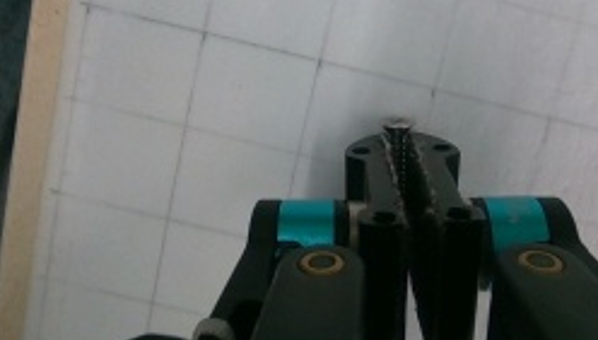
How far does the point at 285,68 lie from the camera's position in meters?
0.10

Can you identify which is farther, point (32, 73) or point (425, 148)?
point (32, 73)

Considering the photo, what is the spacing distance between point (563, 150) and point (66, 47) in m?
0.10

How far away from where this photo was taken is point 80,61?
0.11 metres

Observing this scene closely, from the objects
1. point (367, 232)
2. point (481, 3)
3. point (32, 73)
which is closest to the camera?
point (367, 232)

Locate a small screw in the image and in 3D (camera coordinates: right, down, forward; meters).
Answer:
(394, 126), at (0.019, -0.008, 0.100)

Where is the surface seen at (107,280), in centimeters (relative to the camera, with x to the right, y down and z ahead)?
(-4.0, 2.3, 11.5)

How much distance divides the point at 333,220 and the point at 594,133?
0.06 m

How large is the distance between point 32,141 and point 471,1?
0.10 meters

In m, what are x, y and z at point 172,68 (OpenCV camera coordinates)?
(-0.025, -0.020, 0.106)

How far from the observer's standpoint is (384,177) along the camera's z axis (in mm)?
80

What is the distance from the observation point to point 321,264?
0.201 ft

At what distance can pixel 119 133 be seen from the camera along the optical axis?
10.9 centimetres

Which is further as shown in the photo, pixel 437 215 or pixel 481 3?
pixel 481 3

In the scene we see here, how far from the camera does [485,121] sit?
4.03 inches

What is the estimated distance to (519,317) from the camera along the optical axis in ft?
0.18

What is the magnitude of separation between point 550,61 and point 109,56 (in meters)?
0.09

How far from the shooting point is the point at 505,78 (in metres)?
0.10
